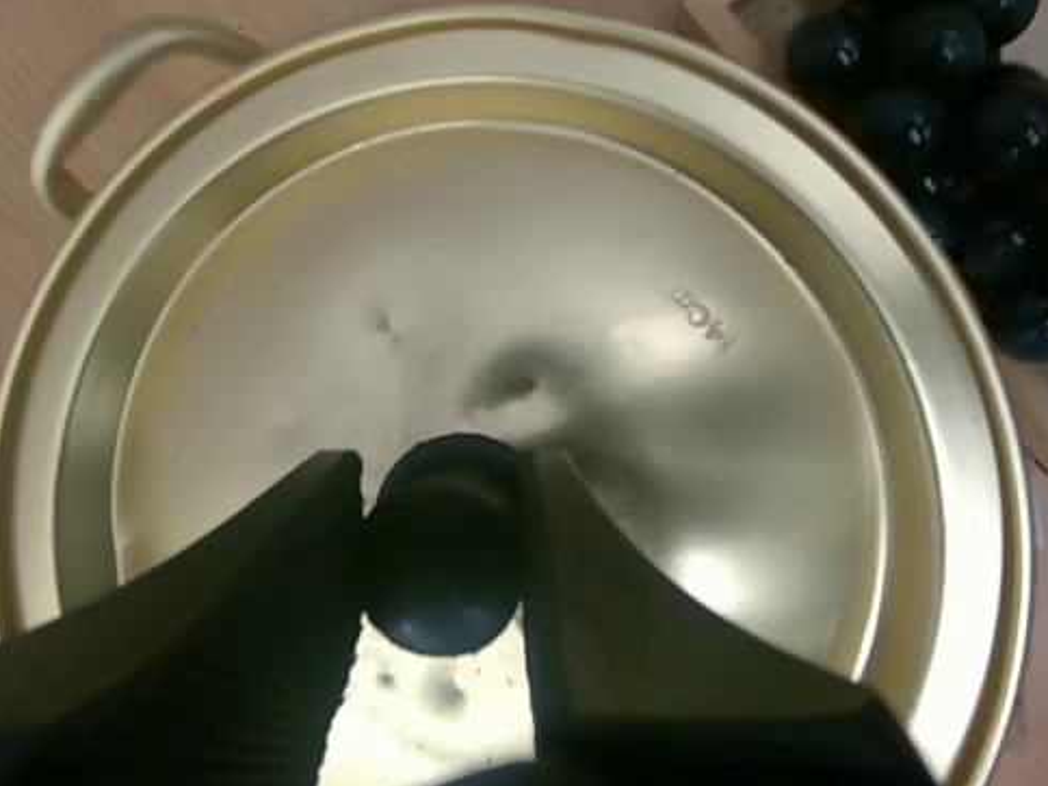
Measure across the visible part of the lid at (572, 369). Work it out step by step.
Real size ≈ 16.5 cm
Endpoints: (43, 286), (1014, 439)
Apparent size = √((1014 - 43)² + (439 - 286)²) = 983 px
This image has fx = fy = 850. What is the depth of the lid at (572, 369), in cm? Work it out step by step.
Depth = focal length × real size / apparent size = 850 × 16.5 / 983 = 14.3 cm
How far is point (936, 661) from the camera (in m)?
0.132
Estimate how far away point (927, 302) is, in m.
0.134
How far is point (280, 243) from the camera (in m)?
0.155
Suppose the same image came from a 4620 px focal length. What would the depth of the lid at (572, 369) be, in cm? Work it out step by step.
Depth = focal length × real size / apparent size = 4620 × 16.5 / 983 = 77.5 cm
